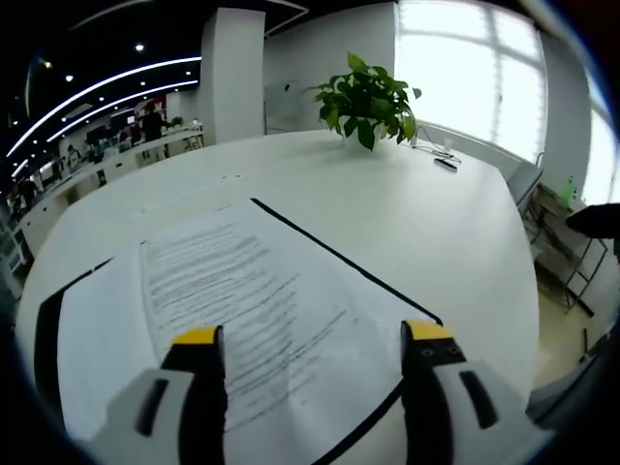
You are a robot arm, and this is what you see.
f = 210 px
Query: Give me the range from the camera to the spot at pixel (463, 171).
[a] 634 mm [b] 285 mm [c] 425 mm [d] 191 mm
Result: a
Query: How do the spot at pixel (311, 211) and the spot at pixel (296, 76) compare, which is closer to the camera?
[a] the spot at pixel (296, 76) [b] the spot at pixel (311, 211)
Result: b
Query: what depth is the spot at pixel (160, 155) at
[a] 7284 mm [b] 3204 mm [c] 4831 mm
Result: b
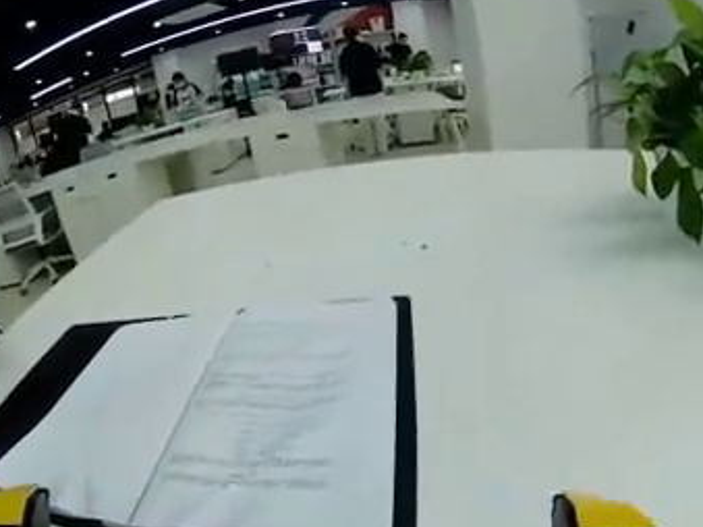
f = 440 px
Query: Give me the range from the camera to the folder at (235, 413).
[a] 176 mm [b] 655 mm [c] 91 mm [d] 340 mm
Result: d
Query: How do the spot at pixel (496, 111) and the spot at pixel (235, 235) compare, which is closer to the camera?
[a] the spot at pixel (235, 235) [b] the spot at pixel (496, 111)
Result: a
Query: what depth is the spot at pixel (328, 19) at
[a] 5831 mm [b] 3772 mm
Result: a
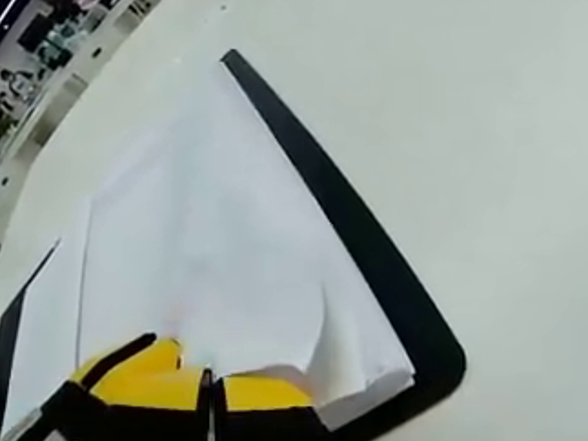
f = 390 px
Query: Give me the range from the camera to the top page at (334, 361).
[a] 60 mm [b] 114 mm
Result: b
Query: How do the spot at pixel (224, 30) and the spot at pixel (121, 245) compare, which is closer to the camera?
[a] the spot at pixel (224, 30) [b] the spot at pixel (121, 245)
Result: b
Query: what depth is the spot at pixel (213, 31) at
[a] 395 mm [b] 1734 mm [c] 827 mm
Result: a
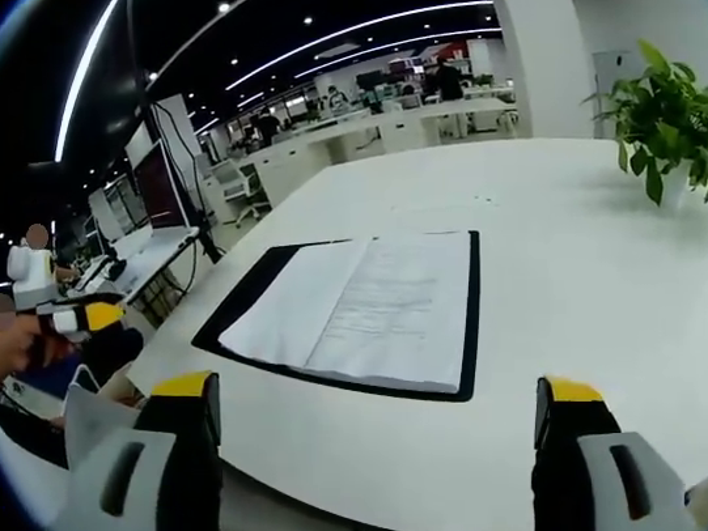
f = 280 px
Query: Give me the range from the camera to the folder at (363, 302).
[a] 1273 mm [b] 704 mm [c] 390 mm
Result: c
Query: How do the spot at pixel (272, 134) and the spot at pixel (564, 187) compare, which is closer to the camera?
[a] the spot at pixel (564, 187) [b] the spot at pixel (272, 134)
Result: a
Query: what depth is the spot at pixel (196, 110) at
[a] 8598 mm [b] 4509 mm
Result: b
